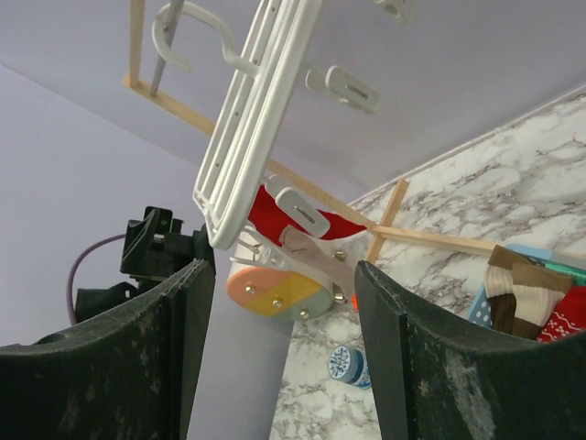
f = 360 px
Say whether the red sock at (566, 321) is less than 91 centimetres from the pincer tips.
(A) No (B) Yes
B

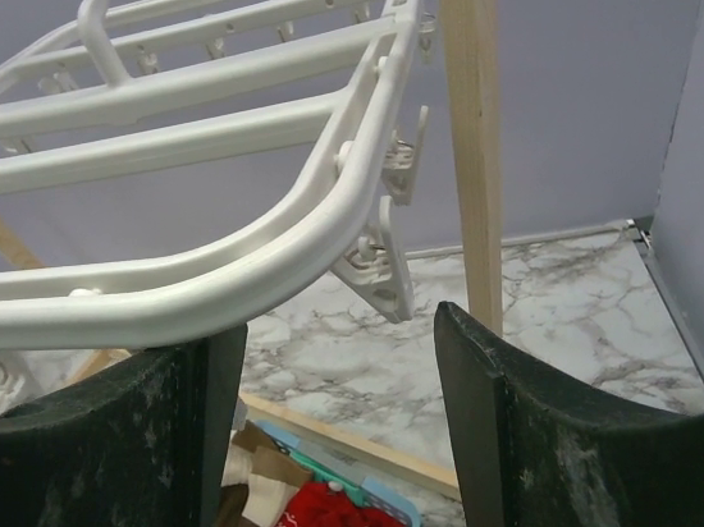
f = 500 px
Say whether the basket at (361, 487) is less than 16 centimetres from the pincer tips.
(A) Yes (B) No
B

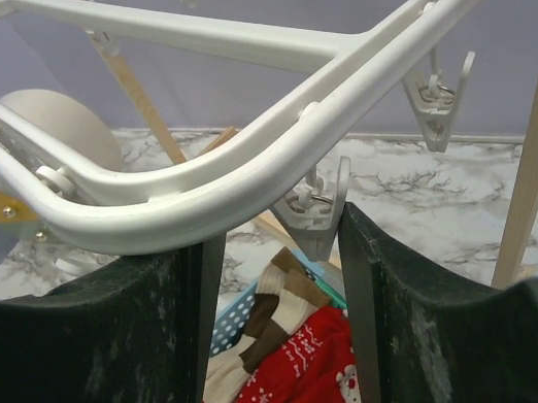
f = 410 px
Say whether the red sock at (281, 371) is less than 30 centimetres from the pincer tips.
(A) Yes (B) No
B

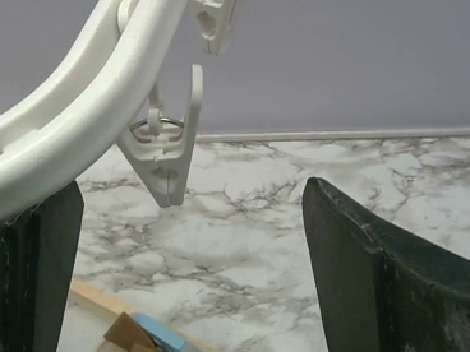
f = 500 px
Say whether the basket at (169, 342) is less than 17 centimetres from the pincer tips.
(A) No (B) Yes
A

